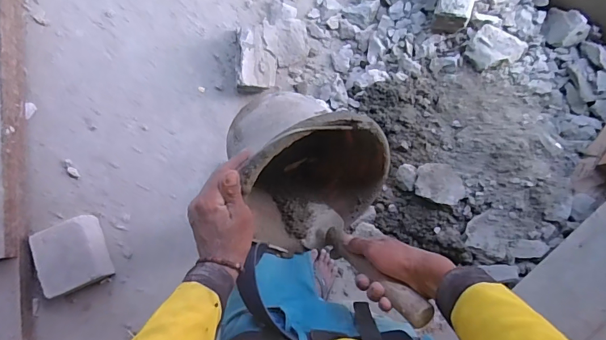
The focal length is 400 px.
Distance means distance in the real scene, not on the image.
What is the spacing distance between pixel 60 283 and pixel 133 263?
21.0cm

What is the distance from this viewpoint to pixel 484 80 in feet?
4.063

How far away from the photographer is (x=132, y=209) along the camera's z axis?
132.3 centimetres

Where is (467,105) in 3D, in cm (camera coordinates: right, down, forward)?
(50.2, -19.9, 123.0)

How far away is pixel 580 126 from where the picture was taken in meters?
1.219

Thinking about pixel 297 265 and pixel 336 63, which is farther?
pixel 336 63

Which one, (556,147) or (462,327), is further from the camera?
(556,147)

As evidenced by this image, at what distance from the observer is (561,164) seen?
1157 mm

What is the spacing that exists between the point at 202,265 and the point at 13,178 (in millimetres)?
1068

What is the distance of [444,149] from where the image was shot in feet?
3.961

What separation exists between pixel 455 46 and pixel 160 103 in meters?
0.983

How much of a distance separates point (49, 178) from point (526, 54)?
5.228ft

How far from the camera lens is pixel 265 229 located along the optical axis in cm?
59.1

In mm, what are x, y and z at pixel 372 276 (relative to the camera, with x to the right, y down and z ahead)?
(88, 135, 508)

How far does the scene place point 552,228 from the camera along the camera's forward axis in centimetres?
114.6

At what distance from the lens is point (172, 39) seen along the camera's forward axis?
1.404 metres

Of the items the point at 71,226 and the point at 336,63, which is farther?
the point at 336,63

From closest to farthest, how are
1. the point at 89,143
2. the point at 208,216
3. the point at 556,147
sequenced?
the point at 208,216 → the point at 556,147 → the point at 89,143

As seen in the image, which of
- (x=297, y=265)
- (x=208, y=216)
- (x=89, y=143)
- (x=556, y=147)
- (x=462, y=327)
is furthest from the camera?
(x=89, y=143)

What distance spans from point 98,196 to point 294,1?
3.109 feet

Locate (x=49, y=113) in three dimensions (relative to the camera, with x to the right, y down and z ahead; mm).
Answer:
(-836, -186, 1327)

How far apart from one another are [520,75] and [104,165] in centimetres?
137.4

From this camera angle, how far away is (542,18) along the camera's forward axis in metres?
1.297
